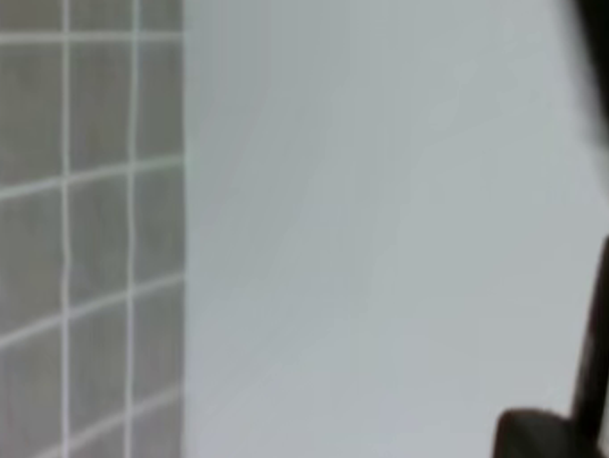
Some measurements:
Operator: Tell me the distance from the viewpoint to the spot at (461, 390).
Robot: approximately 44.1 cm
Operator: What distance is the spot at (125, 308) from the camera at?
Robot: approximately 44.9 cm
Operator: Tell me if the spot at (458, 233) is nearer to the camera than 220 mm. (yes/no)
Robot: no
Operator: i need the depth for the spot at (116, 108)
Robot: approximately 42.4 cm
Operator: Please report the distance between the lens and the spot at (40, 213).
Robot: approximately 39.4 cm
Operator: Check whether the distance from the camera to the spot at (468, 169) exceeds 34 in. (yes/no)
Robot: no
